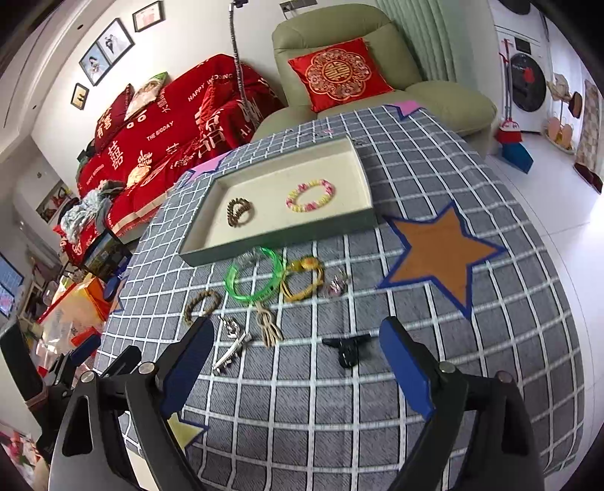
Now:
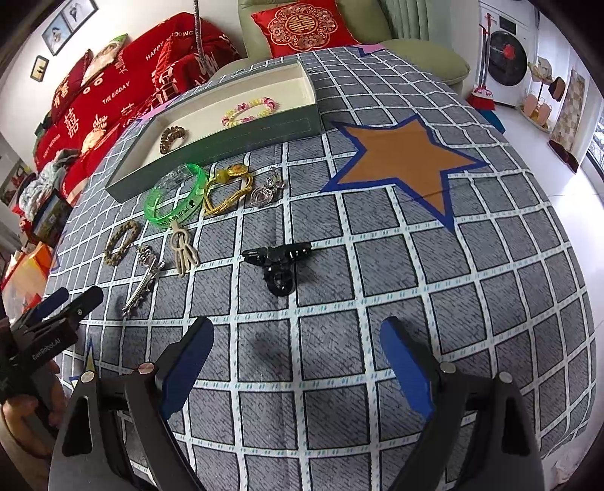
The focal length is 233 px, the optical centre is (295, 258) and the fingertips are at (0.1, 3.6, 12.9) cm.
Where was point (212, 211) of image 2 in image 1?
[291, 298]
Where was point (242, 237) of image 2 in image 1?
[317, 322]
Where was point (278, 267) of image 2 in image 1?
[348, 351]
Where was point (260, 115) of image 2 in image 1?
[321, 202]
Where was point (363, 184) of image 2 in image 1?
[408, 282]
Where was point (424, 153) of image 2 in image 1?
[456, 249]
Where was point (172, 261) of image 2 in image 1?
[258, 335]
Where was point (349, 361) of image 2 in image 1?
[390, 411]
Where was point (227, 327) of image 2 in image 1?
[308, 388]
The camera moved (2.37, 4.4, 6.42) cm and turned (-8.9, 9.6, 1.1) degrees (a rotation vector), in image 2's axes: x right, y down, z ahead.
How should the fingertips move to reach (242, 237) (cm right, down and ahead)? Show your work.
In image 1: (317, 322)
Lens distortion: too large to triangulate
Estimated depth ≈ 16.9 cm
Right of the camera ≈ -4.0 cm
Down from the camera ≈ -1.5 cm
From the fingertips = (right, down, depth) − fingertips = (-4.0, -1.5, 16.9) − (0.1, 3.6, 12.9) = (-4.1, -5.1, 4.0) cm
If I closed now, would that point be between the fingertips? no
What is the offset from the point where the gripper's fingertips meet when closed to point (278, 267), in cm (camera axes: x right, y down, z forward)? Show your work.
In image 1: (348, 351)
Lens distortion: too large to triangulate
Estimated depth ≈ 13.6 cm
Right of the camera = (x − centre x) × depth ÷ focal length = (278 − 295) × 13.6 ÷ 233 = -1.0 cm
Down from the camera = (y − centre y) × depth ÷ focal length = (267 − 258) × 13.6 ÷ 233 = 0.5 cm
From the fingertips = (right, down, depth) − fingertips = (-1.0, 0.5, 13.6) − (0.1, 3.6, 12.9) = (-1.1, -3.1, 0.7) cm
If I closed now, would that point be between the fingertips? no
